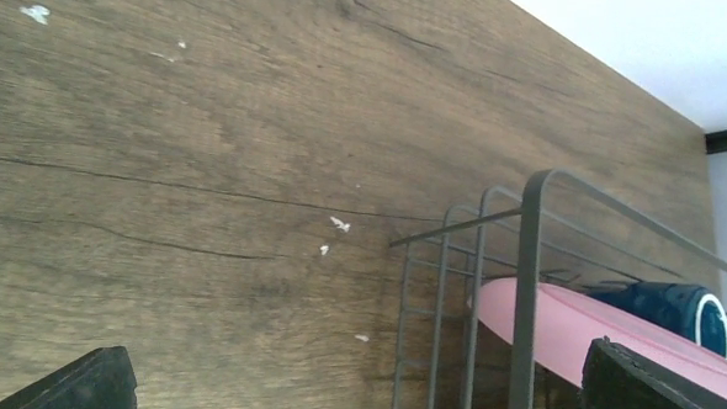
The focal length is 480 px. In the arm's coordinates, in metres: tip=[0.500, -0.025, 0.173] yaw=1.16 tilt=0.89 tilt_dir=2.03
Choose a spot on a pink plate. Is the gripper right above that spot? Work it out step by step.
Pink plate: at (569, 318)
Spot straight below the gripper: (137, 332)
Error right in the picture ~ 0.197 m
Error up in the picture ~ 0.002 m
Picture right, in the arm's axes = (cos(yaw), sin(yaw)) = (cos(1.16), sin(1.16)) = (0.399, 0.917)
Picture up, in the arm's axes = (-sin(yaw), cos(yaw)) = (-0.917, 0.399)
Move = error right * picture right + error up * picture up = 0.197 * (0.399, 0.917) + 0.002 * (-0.917, 0.399) = (0.077, 0.181) m
Goal = tip + move = (0.500, -0.025) + (0.077, 0.181) = (0.577, 0.156) m
Length of the move = sqrt(0.077**2 + 0.181**2) = 0.197 m
Lined up (within 0.02 m)? 0.197 >= 0.02, so no
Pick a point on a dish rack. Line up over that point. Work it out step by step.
Dish rack: at (573, 261)
Spot straight below the gripper: (137, 332)
Error right in the picture ~ 0.394 m
Error up in the picture ~ 0.046 m
Picture right, in the arm's axes = (cos(yaw), sin(yaw)) = (cos(1.16), sin(1.16)) = (0.399, 0.917)
Picture up, in the arm's axes = (-sin(yaw), cos(yaw)) = (-0.917, 0.399)
Move = error right * picture right + error up * picture up = 0.394 * (0.399, 0.917) + 0.046 * (-0.917, 0.399) = (0.115, 0.380) m
Goal = tip + move = (0.500, -0.025) + (0.115, 0.380) = (0.615, 0.355) m
Length of the move = sqrt(0.115**2 + 0.380**2) = 0.397 m
Lined up to begin with (within 0.02 m)? 0.397 >= 0.02, so no
